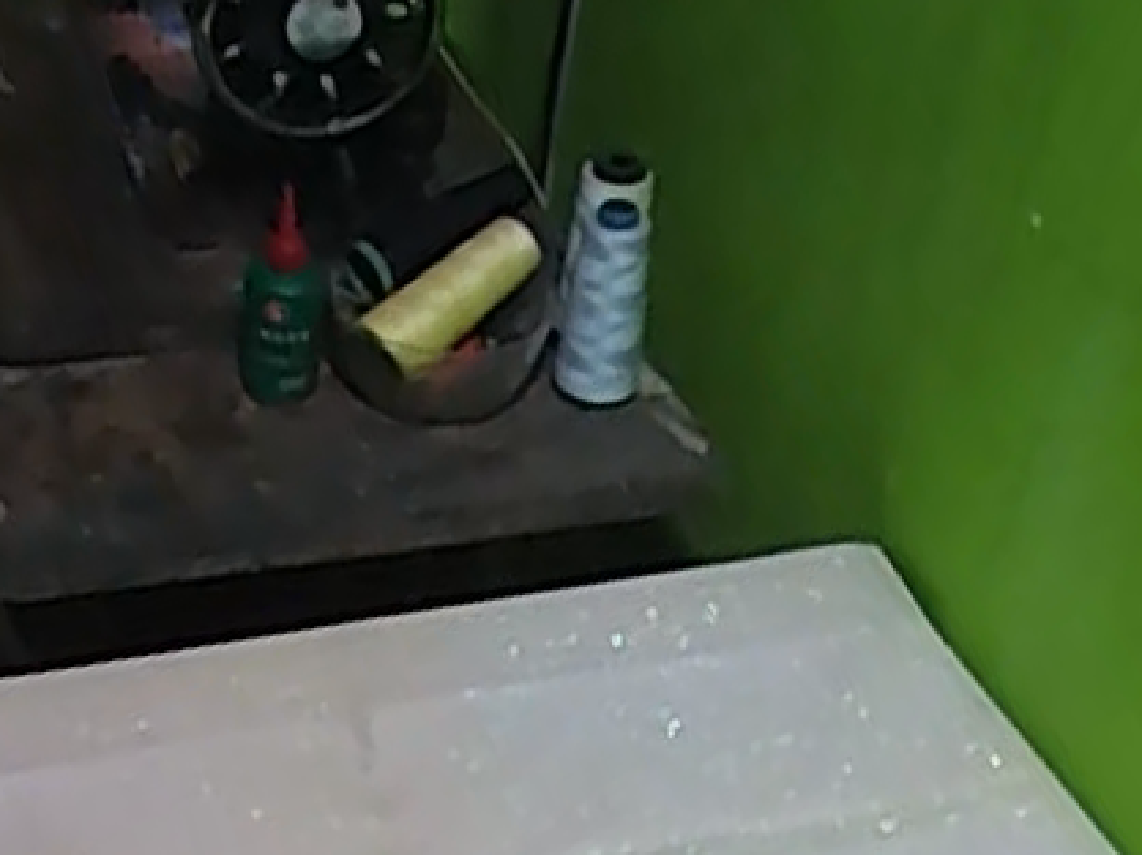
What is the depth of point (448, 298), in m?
0.984
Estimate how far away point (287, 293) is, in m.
0.960
